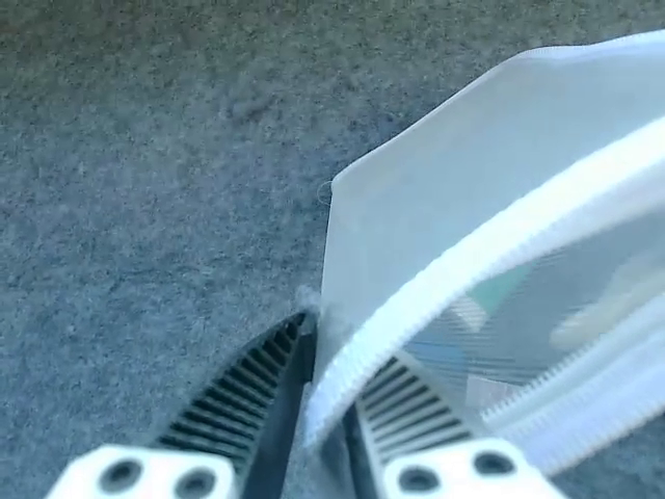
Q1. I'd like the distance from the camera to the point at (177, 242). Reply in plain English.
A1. Along the camera's viewing axis, the point at (177, 242) is 299mm out.

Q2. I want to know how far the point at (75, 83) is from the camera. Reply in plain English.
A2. The range from the camera to the point at (75, 83) is 348mm.

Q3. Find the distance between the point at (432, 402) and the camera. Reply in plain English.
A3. The point at (432, 402) appears at a camera distance of 90mm.

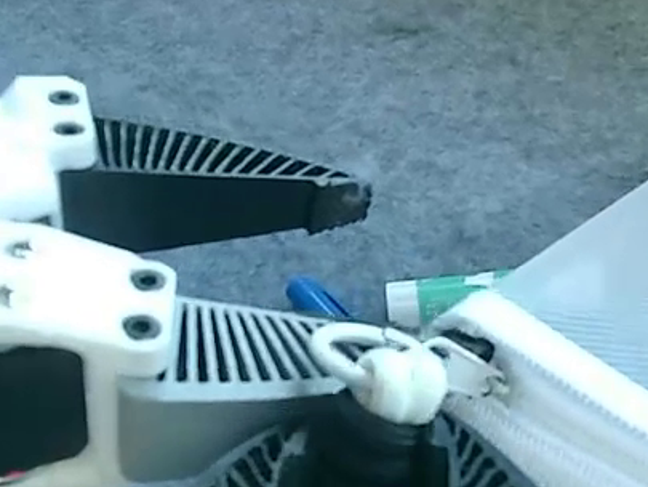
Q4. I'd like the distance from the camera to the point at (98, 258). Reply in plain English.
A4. Along the camera's viewing axis, the point at (98, 258) is 121mm out.

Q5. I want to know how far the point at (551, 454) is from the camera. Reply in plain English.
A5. The range from the camera to the point at (551, 454) is 149mm.

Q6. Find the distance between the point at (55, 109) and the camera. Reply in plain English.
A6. The point at (55, 109) appears at a camera distance of 151mm.

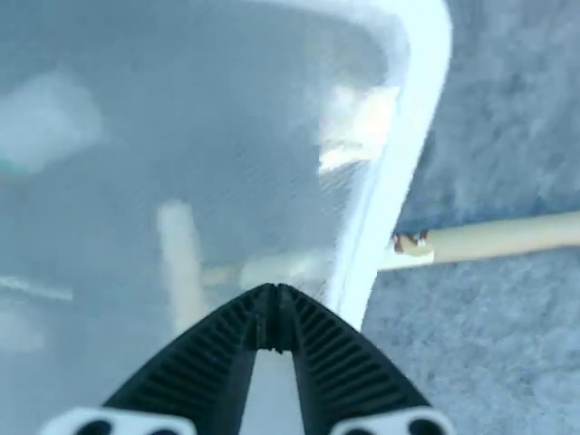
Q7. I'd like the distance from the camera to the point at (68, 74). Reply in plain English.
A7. Along the camera's viewing axis, the point at (68, 74) is 116mm out.

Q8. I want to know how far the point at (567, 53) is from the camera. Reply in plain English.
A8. The range from the camera to the point at (567, 53) is 111mm.

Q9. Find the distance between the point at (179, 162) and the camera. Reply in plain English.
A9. The point at (179, 162) appears at a camera distance of 128mm.

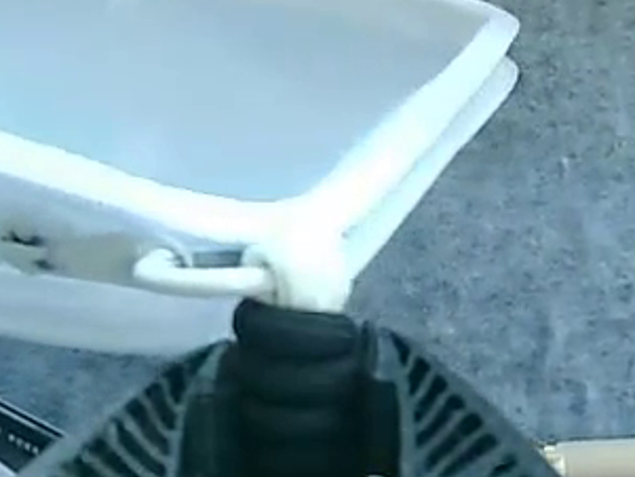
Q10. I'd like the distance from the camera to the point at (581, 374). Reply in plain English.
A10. Along the camera's viewing axis, the point at (581, 374) is 253mm out.

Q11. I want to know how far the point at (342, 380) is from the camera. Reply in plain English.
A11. The range from the camera to the point at (342, 380) is 121mm.

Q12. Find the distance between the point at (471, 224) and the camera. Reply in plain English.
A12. The point at (471, 224) appears at a camera distance of 279mm.

